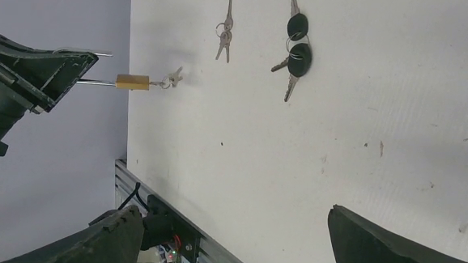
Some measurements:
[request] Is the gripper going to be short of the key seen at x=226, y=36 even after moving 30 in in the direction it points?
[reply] no
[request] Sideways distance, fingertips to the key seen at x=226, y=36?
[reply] left by 18 mm
